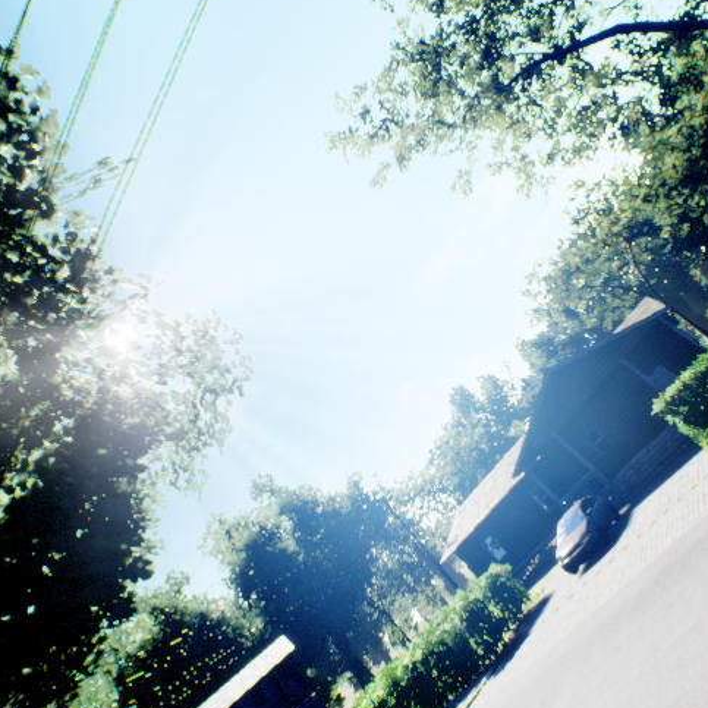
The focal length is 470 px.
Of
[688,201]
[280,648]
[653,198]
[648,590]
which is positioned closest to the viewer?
[648,590]

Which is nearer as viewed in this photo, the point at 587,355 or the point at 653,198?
the point at 587,355

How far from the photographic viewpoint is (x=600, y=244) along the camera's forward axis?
56.9m

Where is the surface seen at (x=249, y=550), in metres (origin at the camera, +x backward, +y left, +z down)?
(-73.96, 15.48, 30.24)

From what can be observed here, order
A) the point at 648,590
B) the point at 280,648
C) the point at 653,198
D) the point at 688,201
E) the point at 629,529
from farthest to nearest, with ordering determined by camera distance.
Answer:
the point at 653,198, the point at 688,201, the point at 280,648, the point at 629,529, the point at 648,590

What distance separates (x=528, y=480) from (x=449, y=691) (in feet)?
48.0

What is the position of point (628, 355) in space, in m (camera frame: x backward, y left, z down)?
(-22.76, -14.11, 0.09)

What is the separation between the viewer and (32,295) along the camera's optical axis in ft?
32.4

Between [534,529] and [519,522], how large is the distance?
3.22 ft

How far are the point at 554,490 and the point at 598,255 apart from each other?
4354cm

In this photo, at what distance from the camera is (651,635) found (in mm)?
7242

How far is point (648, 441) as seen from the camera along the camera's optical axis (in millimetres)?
22566

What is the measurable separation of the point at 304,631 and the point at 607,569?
68.7 metres

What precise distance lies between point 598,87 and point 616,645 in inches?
733

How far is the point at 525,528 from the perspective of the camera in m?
29.1

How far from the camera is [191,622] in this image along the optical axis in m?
70.0

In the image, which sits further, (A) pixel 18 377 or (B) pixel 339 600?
(B) pixel 339 600

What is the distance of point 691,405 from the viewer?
12.6 m

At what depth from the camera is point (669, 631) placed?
22.4 ft

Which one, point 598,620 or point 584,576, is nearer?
point 598,620

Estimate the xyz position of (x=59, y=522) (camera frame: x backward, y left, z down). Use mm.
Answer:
(-18336, 10669, 6202)

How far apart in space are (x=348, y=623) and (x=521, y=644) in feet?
224

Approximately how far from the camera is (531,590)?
24.1 meters
